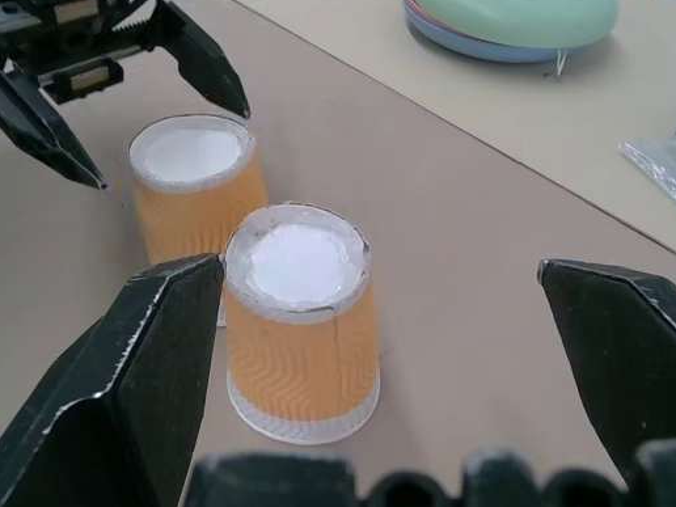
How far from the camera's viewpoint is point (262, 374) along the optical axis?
0.21m

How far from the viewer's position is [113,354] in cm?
6.2

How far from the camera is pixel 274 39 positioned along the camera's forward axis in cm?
49.0

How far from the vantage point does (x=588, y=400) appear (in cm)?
8.5

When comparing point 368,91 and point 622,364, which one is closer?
point 622,364

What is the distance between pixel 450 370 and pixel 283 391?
0.09m

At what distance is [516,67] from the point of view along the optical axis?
1.530 feet

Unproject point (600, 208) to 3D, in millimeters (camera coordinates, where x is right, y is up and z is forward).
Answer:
(175, 30, 339)

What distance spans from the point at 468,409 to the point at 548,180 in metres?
0.19

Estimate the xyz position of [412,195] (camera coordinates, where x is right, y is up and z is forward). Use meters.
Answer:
(0.049, 0.038, 0.342)

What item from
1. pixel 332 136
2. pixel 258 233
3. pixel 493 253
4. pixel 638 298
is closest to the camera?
pixel 638 298

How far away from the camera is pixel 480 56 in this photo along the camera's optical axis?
1.469 ft

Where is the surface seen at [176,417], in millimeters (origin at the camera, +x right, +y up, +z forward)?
(-23, -23, 73)

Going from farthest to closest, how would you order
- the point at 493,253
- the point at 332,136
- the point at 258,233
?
the point at 332,136
the point at 493,253
the point at 258,233

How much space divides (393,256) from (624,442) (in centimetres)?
23.0

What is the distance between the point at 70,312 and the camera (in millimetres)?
269

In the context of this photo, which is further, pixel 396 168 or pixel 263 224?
pixel 396 168

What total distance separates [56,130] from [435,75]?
339 millimetres

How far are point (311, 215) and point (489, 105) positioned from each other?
0.28m

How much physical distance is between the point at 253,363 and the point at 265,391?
17 millimetres

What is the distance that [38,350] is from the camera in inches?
9.97

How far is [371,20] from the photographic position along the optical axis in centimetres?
52.8
